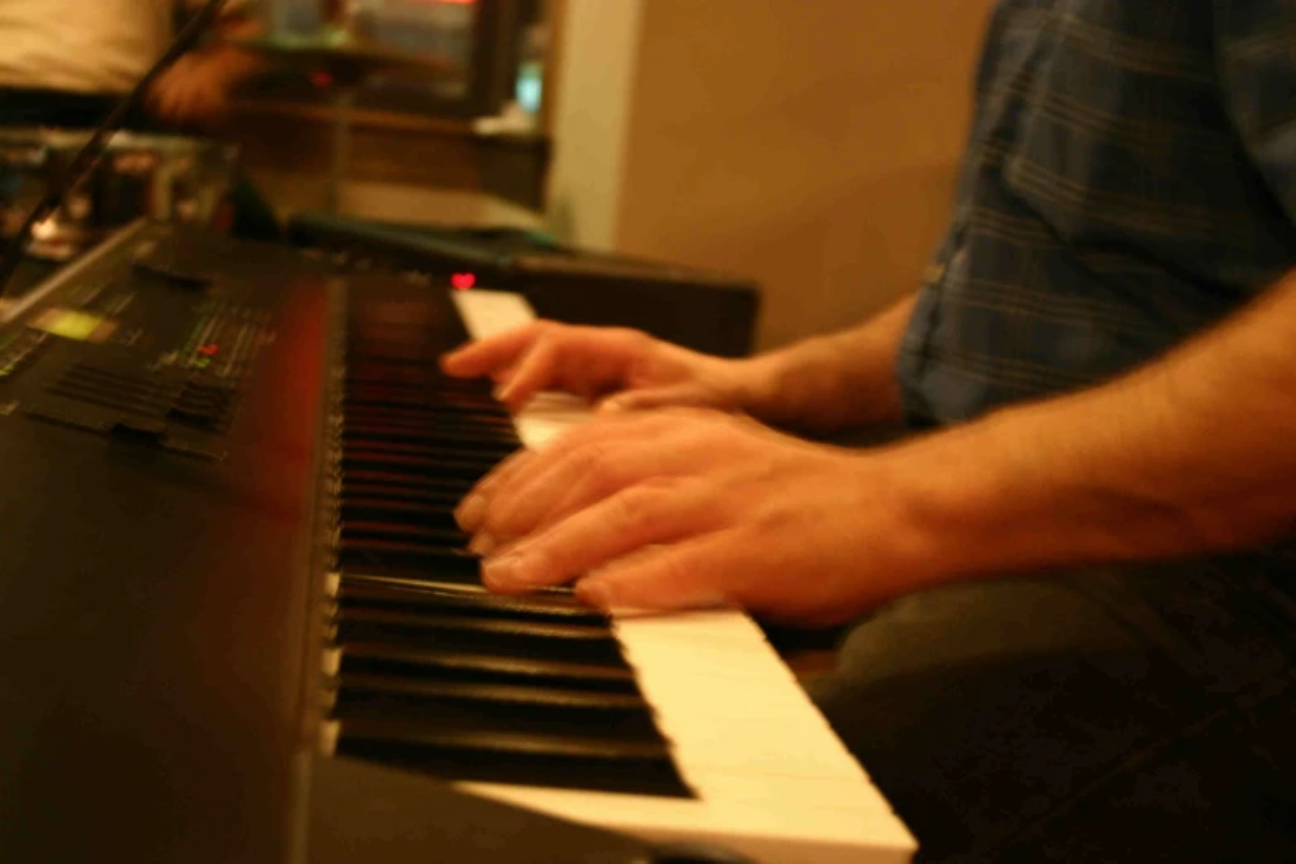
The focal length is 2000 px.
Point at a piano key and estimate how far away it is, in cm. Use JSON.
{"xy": [515, 757], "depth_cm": 49.6}
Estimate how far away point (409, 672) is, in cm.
52.3
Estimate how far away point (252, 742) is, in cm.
46.7
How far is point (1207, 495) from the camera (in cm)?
60.8
